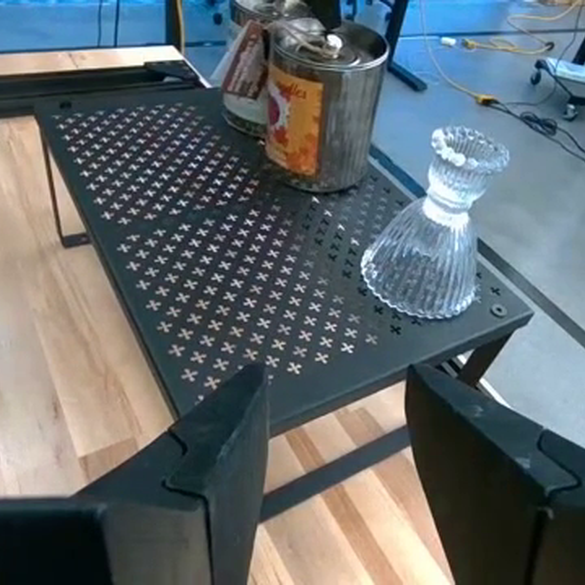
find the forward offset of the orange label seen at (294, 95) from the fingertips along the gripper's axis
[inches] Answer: Approx. 9.9 in.
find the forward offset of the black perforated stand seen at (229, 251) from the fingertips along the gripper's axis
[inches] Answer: Approx. 7.9 in.
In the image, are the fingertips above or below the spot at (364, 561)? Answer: Above.
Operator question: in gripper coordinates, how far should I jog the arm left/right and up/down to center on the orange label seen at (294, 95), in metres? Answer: Left 0.012 m and up 0.056 m.
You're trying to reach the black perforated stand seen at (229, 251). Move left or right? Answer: Left.
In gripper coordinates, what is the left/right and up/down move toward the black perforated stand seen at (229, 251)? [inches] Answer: Left 1.9 in and down 1.2 in.
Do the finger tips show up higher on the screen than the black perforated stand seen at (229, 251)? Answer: No.
